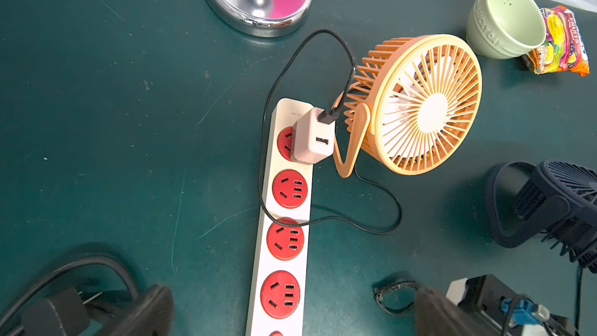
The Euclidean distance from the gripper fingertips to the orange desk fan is 20.2 cm.
